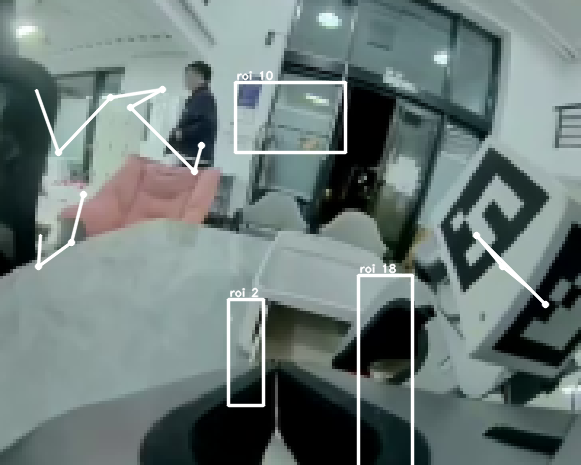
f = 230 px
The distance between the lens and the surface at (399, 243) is 3.86m.
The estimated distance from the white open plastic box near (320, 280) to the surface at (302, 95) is 3.65m.
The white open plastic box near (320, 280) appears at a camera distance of 0.33m.
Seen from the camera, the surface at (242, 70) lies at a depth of 2.95m.
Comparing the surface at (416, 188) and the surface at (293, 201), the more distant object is the surface at (416, 188).
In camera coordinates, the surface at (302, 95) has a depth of 3.29m.
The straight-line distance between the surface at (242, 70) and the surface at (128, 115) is 1.70m.
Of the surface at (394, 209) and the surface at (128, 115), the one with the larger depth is the surface at (394, 209).
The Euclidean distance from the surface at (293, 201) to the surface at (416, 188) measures 2.80m.
